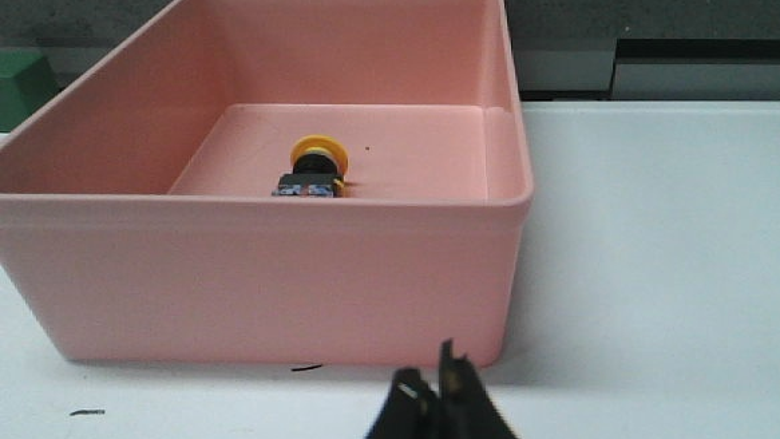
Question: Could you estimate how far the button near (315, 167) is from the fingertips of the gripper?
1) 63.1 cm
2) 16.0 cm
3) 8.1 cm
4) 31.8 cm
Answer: 4

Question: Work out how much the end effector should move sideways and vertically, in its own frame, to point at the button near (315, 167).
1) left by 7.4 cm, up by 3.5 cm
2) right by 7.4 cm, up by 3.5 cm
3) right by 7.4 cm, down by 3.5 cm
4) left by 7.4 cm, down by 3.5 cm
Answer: 4

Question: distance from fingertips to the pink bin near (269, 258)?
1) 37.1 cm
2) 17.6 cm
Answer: 2

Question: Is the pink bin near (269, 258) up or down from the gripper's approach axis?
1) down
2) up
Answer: 1

